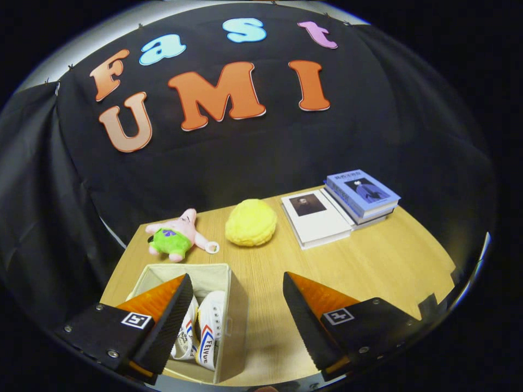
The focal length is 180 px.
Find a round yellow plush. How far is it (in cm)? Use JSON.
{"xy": [251, 222], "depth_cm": 49.2}
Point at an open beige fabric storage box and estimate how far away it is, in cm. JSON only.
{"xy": [231, 294], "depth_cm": 24.5}
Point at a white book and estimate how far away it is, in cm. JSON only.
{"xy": [316, 218], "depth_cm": 52.9}
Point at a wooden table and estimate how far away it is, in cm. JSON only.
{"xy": [373, 261], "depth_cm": 35.0}
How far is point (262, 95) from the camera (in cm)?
59.4
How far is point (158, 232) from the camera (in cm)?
51.1
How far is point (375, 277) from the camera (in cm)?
30.7
